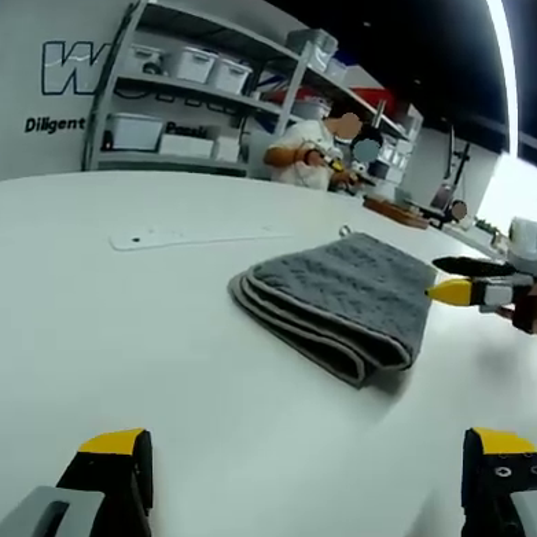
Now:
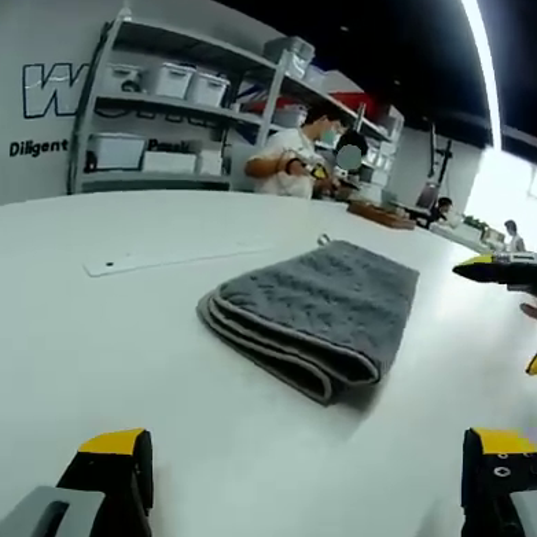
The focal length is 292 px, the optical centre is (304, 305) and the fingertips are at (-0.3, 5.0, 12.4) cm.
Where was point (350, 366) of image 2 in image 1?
[384, 351]
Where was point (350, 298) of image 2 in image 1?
[376, 289]
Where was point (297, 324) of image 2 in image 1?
[332, 308]
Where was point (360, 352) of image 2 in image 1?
[393, 338]
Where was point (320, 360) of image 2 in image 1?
[355, 344]
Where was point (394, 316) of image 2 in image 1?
[416, 309]
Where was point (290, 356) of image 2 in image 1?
[326, 338]
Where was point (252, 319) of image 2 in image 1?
[288, 300]
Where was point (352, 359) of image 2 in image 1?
[386, 344]
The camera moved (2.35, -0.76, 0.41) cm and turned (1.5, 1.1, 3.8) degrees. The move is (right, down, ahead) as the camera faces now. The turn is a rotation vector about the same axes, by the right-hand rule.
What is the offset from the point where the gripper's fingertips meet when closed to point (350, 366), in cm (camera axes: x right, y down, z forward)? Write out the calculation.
Same point in image 1: (384, 351)
Lens distortion: too large to triangulate
Depth ≈ 20.1 cm
Right of the camera ≈ 3.3 cm
Down from the camera ≈ 4.3 cm
From the fingertips = (right, down, depth) - fingertips = (3.3, 4.3, 20.1) - (-0.3, 5.0, 12.4) = (3.6, -0.7, 7.7) cm
Between the fingers? no
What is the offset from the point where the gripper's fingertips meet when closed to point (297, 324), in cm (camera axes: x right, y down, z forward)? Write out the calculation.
Same point in image 1: (332, 308)
Lens distortion: small
With the camera's turn undone = (332, 308) rotated by (-1.5, -1.1, -3.8) degrees = (327, 314)
Shift in x = 327 - 297 = 30 px
Pixels from centre = 327 - 304 = 23 px
Depth = (focal length * move right - pixels from centre * move ahead) / shift = (292 * 2.35 - 23 * 0.41) / 30 = (686.2 - 9.43) / 30 = 676.77 / 30 = 22.6 cm
Right of the camera = (x - centre x) * depth / focal length = (297 - 304) * 22.6 / 292 = -0.5 cm
Down from the camera = (y - centre y) * depth / focal length = (324 - 305) * 22.6 / 292 = 1.5 cm
From the fingertips = (right, down, depth) - fingertips = (-0.5, 1.5, 22.6) - (-0.3, 5.0, 12.4) = (-0.2, -3.5, 10.2) cm
Between the fingers? no
